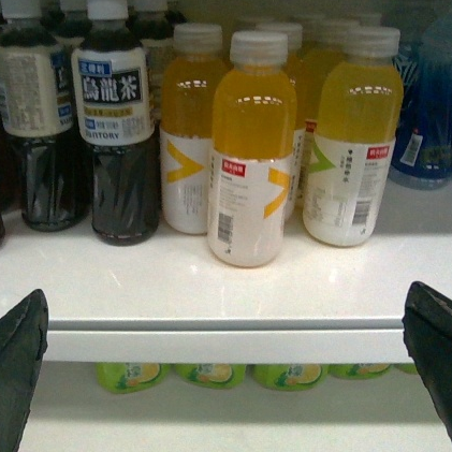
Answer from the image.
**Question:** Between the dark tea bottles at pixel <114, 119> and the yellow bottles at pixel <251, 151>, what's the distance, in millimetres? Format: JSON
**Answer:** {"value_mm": 110}

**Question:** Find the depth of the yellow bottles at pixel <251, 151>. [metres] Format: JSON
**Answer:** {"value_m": 0.31}

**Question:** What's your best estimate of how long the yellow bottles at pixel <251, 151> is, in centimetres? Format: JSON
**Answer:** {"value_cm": 19}

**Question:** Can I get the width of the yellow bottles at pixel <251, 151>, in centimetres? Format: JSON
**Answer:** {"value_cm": 6}

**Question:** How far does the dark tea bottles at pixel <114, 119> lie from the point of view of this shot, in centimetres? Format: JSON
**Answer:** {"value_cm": 34}

